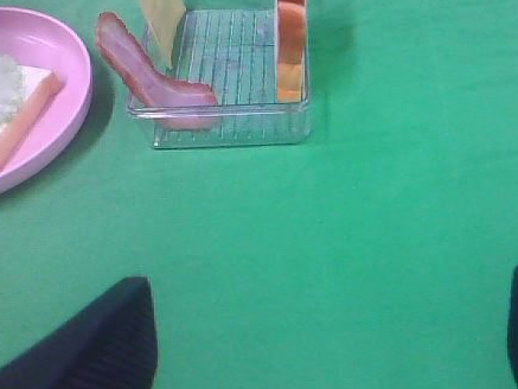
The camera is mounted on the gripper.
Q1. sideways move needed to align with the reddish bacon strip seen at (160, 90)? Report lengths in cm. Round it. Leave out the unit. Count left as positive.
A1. +12

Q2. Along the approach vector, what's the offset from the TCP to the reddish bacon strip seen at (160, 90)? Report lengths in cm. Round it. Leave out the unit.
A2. 34

